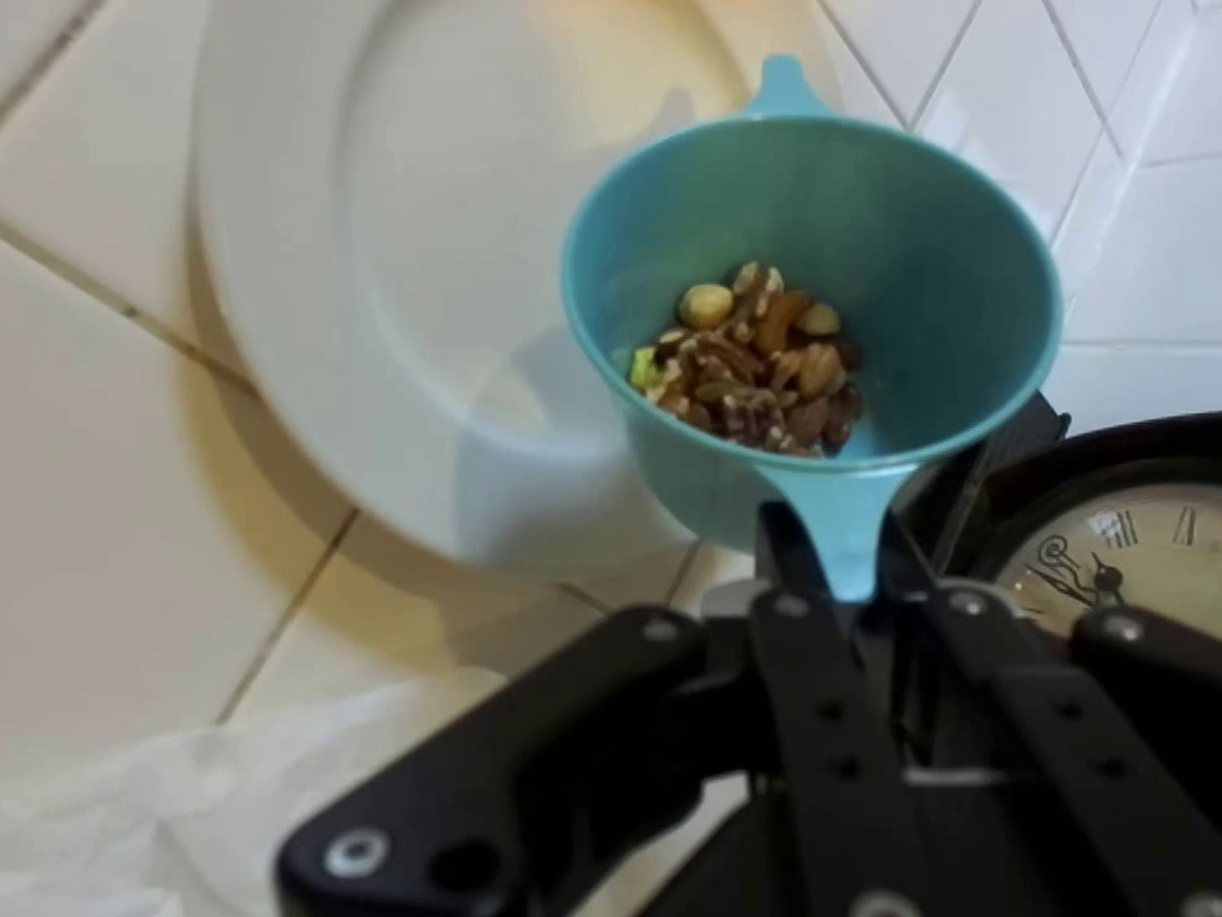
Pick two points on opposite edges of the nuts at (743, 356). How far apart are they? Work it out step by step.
True size: about 5.1 cm
Opposite edges: (678, 311), (850, 429)
Size in the image = sqrt((850 - 678)^2 + (429 - 311)^2) = 209 px
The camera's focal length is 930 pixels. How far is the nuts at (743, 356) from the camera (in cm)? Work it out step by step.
Depth = focal length * true size / size in the image = 930 * 5.1 / 209 = 22.7 cm
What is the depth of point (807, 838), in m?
0.077
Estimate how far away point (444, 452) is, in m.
0.251
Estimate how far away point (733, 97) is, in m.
0.312
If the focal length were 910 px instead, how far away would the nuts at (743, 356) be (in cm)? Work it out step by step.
Depth = focal length * true size / size in the image = 910 * 5.1 / 209 = 22.2 cm
